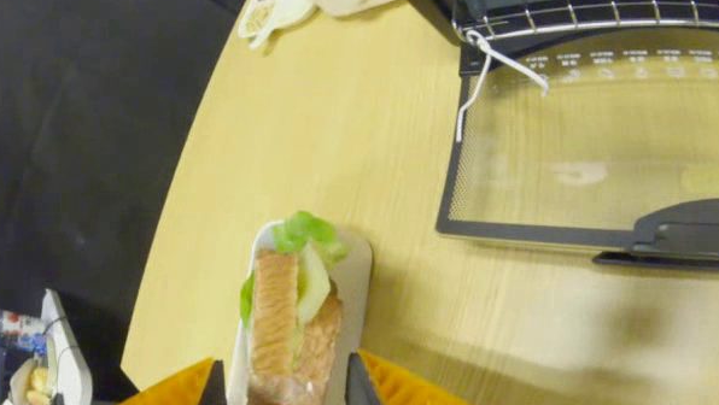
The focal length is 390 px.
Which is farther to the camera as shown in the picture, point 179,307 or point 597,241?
point 179,307

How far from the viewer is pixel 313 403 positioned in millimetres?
130

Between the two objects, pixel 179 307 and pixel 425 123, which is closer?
pixel 425 123

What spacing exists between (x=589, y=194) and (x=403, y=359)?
143 mm

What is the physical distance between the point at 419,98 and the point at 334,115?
0.073 m

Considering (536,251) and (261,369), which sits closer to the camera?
(261,369)

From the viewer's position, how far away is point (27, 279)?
1.832 ft

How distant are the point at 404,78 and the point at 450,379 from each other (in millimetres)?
227

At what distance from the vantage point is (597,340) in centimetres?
15.5

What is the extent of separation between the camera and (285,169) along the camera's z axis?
0.308 metres

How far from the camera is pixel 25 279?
1.826 feet

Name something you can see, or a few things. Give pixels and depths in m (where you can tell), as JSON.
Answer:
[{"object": "sandwich", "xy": [286, 348], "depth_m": 0.135}, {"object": "small pale plate", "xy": [351, 275], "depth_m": 0.219}, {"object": "round wooden table", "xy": [370, 129], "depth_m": 0.275}, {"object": "wire rack", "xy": [624, 15]}]

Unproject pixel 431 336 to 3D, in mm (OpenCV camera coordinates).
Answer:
(42, 84, 201)

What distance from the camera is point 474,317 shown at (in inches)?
7.59

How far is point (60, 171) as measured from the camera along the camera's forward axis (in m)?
0.588

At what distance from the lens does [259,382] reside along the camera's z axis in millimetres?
128

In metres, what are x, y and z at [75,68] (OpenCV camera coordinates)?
(-0.532, -0.311, 0.558)

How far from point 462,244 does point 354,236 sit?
2.58 inches
